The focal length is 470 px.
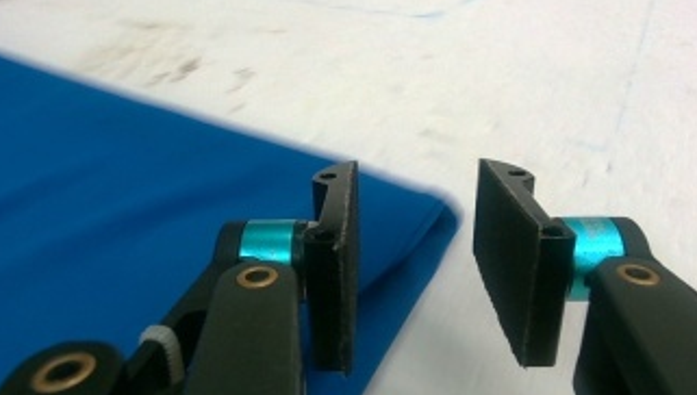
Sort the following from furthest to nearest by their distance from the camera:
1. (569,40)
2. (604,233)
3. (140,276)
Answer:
1. (569,40)
2. (140,276)
3. (604,233)

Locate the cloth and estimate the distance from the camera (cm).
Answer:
[74,181], 20.1 cm

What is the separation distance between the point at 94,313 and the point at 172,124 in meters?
0.083

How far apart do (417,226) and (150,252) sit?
0.095 m

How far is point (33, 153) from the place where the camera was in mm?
216

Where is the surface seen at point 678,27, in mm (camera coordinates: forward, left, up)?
(185, -134, 69)

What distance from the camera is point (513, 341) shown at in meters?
0.092

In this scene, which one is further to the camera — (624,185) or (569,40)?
(569,40)

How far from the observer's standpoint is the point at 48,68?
0.257m

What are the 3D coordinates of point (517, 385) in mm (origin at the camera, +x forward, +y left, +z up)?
(125, -46, -51)

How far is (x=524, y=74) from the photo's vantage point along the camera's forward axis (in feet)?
0.613

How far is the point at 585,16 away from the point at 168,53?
19.8 centimetres

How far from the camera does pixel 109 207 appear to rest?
188 millimetres

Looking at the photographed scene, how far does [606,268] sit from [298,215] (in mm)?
111

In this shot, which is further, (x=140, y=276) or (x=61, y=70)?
(x=61, y=70)

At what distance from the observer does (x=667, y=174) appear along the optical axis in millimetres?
150

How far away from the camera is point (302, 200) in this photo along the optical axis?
16.9 centimetres

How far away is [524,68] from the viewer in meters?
0.189
